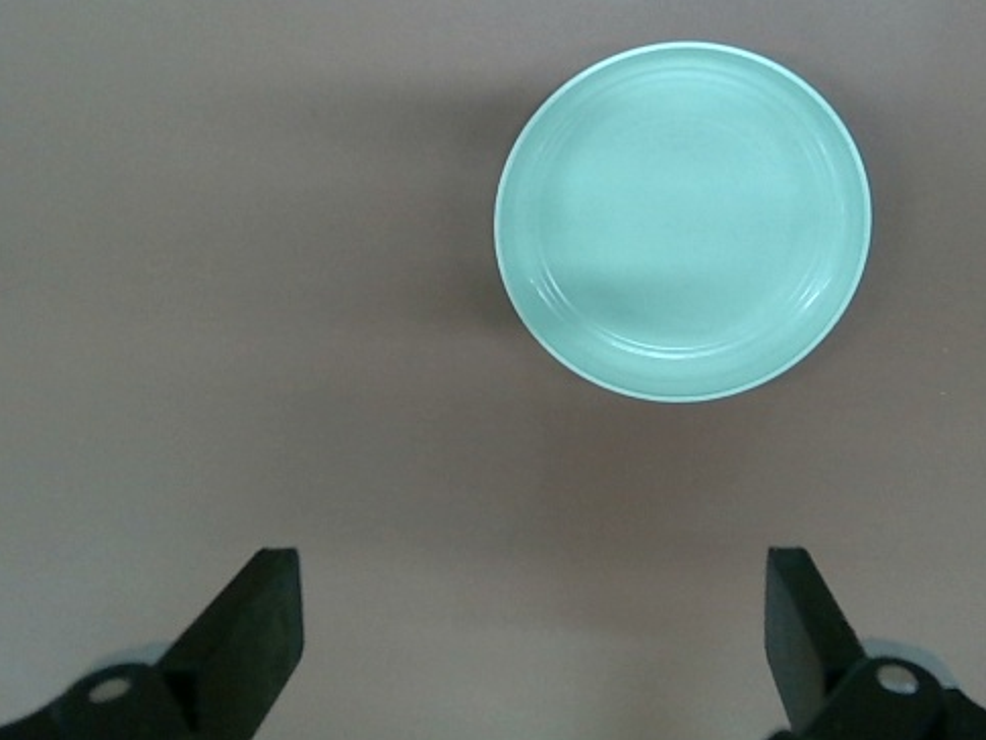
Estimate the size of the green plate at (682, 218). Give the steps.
True span: about 19.6 cm
Edges: (495, 222), (869, 222)
Apparent span = 869 - 495 = 374 px
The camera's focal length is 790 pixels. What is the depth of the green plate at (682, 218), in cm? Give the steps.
Distance = focal length * true span / apparent span = 790 * 19.6 / 374 = 41.4 cm
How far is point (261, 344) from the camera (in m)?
0.475
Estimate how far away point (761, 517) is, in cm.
50.0
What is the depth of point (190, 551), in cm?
52.7
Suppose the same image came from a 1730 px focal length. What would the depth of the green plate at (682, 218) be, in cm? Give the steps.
Distance = focal length * true span / apparent span = 1730 * 19.6 / 374 = 90.7 cm
